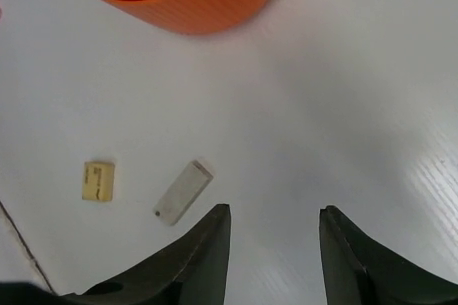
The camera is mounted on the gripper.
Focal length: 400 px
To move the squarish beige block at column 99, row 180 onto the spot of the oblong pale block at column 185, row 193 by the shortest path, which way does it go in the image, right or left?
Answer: right
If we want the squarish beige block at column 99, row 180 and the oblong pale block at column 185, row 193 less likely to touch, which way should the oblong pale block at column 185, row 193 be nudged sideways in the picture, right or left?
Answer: right
